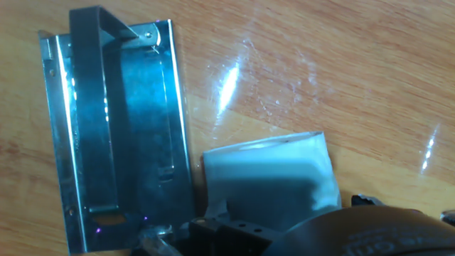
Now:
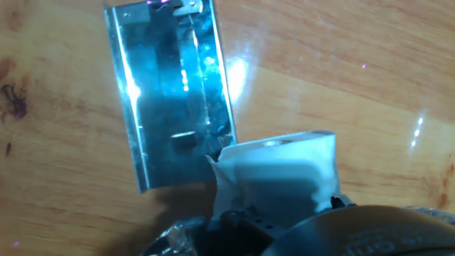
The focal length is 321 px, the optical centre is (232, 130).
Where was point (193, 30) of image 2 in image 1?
[147, 65]
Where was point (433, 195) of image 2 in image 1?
out of view
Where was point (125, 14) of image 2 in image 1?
[69, 44]
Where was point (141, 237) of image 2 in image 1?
out of view
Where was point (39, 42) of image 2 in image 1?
out of view
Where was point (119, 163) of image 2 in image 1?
[54, 219]
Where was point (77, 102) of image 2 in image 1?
[9, 144]
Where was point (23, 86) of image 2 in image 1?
out of view
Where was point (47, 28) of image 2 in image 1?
out of view
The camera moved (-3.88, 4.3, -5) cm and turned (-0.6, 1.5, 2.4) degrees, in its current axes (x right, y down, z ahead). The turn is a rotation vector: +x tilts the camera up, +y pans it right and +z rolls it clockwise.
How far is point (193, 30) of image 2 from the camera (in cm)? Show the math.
In image 1: (147, 65)
Lens distortion: small
With the camera's turn undone = (147, 65) rotated by (0.6, -1.5, -2.4) degrees = (135, 65)
Disparity in x = 135 − 193 = -58 px
Pixels from centre = 135 − 232 = -97 px
Depth = (focal length × move right − pixels from centre × move ahead) ÷ disparity = (321 × (-3.88) − (-97) × (-5)) ÷ (-58) = (-1245.48 − 485) ÷ (-58) = -1730.48 ÷ (-58) = 29.8 cm
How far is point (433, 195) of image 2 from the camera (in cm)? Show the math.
In image 1: out of view, so can't triangulate
Estimated depth ≈ 33.3 cm
